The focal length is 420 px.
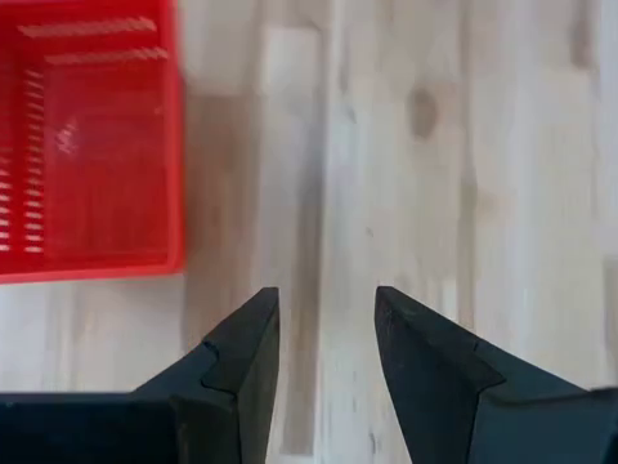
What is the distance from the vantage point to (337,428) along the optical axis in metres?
0.26

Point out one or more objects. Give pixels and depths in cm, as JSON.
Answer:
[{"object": "mid-table red basket", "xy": [72, 142], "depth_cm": 26.5}]

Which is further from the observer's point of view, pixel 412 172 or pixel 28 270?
pixel 412 172

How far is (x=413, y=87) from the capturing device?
0.914 feet

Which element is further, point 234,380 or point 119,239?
point 119,239

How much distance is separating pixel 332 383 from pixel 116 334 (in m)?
0.14

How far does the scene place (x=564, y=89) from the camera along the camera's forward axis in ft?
0.92

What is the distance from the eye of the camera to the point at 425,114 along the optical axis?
0.28 metres

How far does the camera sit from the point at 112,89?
26.9 centimetres

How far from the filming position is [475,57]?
0.28m

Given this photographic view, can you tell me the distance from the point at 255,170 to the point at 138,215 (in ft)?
0.26

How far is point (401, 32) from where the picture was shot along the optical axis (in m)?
0.28

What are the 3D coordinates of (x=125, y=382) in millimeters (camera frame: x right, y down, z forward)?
(-115, 94, 254)

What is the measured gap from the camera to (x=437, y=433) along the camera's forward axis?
0.07 m

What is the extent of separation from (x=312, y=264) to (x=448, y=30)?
182mm

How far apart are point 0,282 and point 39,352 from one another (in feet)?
0.25

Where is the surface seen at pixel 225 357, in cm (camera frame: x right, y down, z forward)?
(-1.3, 2.0, 6.6)

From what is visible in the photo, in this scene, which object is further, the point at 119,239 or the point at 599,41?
the point at 599,41
